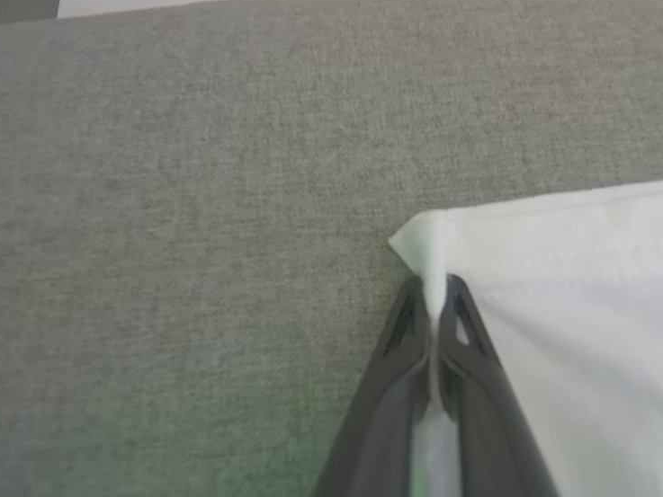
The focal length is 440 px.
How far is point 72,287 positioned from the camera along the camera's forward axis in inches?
4.15

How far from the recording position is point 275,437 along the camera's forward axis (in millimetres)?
89

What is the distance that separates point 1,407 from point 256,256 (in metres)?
0.059

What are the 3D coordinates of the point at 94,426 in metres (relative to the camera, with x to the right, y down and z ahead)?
(-0.047, 0.036, 0.097)

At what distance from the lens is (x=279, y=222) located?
0.104 m

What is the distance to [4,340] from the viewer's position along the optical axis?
103mm

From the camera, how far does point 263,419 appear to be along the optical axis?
90mm

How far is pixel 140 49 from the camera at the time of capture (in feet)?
0.444

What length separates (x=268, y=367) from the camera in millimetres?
93

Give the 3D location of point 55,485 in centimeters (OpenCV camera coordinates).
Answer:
(-5.3, 4.6, 9.3)

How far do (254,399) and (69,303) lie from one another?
4.5 centimetres

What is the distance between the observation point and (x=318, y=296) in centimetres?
9.7

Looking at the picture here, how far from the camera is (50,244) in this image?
11.1 cm

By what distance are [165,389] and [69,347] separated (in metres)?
0.022

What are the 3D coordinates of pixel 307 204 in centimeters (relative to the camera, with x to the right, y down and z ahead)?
(-0.5, -1.0, 10.5)

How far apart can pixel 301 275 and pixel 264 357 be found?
1.9 cm
